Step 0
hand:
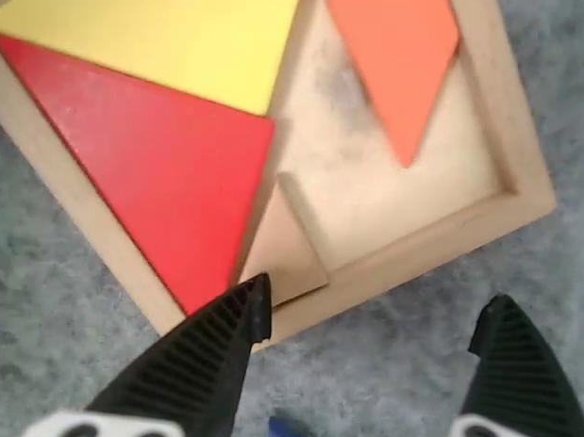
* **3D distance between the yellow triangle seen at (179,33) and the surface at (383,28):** 4.9 cm
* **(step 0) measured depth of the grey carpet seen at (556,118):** 12.2 cm
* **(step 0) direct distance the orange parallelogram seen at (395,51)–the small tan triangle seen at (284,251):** 6.2 cm
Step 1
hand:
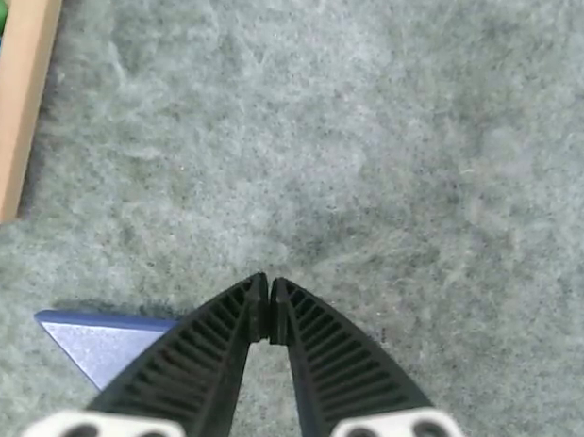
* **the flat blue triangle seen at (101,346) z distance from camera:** 13.1 cm
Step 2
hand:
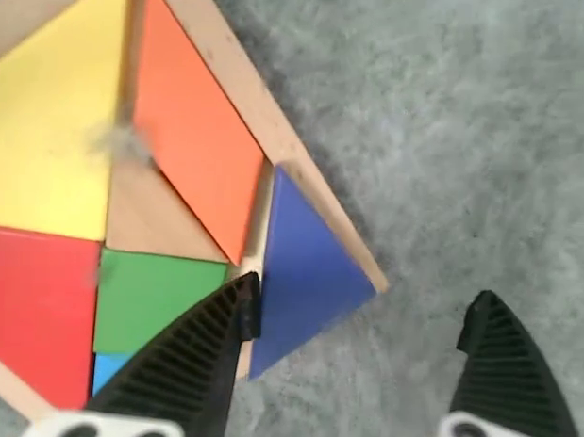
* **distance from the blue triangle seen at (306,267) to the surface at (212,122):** 4.8 cm
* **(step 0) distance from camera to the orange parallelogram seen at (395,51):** 10.6 cm
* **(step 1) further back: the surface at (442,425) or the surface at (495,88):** the surface at (495,88)
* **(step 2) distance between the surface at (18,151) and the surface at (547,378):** 13.2 cm
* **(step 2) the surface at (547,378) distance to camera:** 8.2 cm
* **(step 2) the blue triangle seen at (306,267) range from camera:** 12.2 cm
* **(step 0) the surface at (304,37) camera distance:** 10.9 cm
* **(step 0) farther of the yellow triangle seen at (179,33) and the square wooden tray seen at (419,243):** the square wooden tray
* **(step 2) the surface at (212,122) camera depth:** 11.3 cm
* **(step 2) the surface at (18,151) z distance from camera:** 11.1 cm
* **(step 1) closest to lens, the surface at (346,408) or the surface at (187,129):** the surface at (346,408)
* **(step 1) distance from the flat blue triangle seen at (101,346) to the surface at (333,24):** 12.8 cm
